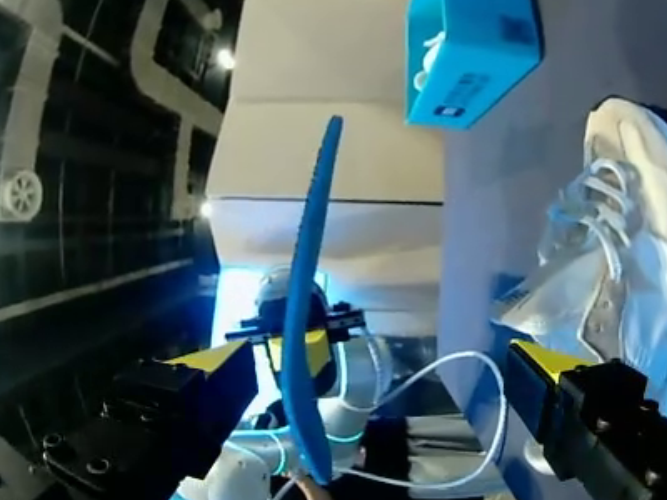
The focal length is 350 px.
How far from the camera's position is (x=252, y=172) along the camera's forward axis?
192.9 centimetres

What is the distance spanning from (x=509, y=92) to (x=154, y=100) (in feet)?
17.416

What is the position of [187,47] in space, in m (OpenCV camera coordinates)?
(-2.454, -3.117, 4.584)

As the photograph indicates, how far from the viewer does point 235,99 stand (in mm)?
2056

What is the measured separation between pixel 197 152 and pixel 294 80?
4.182m

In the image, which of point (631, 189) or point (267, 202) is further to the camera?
point (267, 202)

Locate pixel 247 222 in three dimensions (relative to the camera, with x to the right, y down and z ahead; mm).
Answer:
(-499, -152, 1987)

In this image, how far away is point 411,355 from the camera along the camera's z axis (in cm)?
225.3

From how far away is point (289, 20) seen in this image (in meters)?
1.948

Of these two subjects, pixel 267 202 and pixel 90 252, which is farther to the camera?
pixel 90 252

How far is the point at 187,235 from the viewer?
5695mm

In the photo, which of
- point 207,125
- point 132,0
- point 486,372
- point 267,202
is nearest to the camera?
point 486,372

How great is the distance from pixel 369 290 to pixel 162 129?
4376 millimetres

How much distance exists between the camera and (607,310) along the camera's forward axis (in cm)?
14.7

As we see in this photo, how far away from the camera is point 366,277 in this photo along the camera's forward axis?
215.2 centimetres

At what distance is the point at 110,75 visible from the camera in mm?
3465

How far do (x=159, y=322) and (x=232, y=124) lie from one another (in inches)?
166.20

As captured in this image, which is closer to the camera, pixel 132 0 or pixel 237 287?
pixel 237 287

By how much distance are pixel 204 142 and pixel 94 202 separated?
238.7 cm

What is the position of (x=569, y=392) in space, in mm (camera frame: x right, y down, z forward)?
(55, 37, 66)

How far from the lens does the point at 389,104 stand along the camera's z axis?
1.966 m

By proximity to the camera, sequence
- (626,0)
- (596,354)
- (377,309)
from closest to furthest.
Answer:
(596,354)
(626,0)
(377,309)

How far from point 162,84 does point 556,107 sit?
554.9 cm
